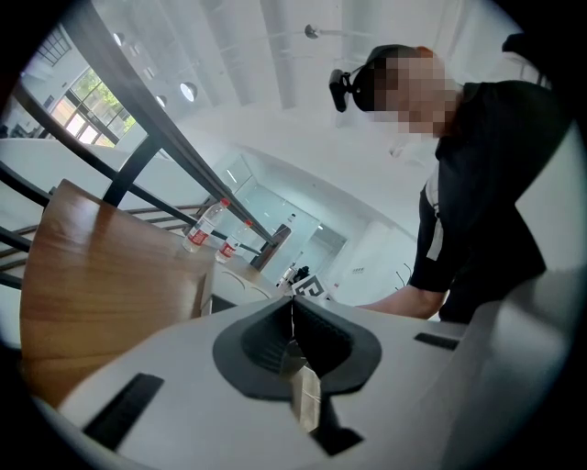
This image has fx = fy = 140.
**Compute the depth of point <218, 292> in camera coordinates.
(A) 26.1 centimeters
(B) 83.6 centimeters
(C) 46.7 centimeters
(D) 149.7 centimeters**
A

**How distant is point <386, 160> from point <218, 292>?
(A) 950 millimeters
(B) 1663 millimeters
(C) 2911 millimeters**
C

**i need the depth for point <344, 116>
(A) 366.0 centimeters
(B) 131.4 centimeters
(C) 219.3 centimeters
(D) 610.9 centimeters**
C

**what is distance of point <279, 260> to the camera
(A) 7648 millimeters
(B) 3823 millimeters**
B

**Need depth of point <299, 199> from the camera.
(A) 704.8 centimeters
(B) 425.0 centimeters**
B

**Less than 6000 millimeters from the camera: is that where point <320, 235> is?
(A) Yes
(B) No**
A

